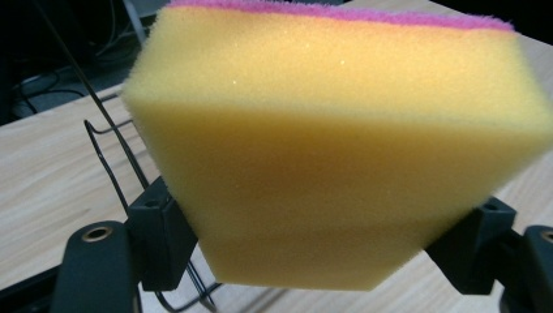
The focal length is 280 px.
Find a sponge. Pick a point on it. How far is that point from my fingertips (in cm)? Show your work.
Where the fingertips would meet: at (300, 175), depth ≈ 11.4 cm
Sponge: at (338, 121), depth ≈ 3.9 cm
Ahead = object depth − fingertip depth = 3.9 − 11.4 = -7.5 cm
Right of the fingertips ≈ -0.1 cm
Down from the fingertips ≈ -1.2 cm
Total distance = √(ahead² + right² + down²) = √((-7.5)² + (-0.1)² + (-1.2)²) = 7.6 cm
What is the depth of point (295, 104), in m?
0.038
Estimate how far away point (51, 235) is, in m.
0.241
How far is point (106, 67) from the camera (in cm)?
156.1
